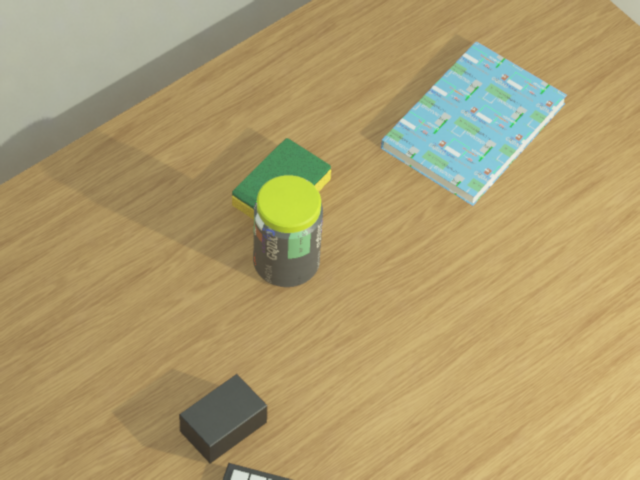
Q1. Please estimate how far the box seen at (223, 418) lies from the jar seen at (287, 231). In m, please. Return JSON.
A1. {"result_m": 0.22}

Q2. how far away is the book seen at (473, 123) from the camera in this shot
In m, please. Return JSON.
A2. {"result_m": 2.47}

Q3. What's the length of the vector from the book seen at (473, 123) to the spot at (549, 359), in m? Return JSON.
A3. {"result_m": 0.33}

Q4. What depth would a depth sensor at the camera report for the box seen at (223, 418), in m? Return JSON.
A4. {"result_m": 2.20}

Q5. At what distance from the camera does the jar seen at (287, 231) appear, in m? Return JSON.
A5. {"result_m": 2.25}

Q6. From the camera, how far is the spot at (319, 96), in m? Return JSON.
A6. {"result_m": 2.50}

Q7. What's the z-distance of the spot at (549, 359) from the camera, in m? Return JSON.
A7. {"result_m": 2.30}

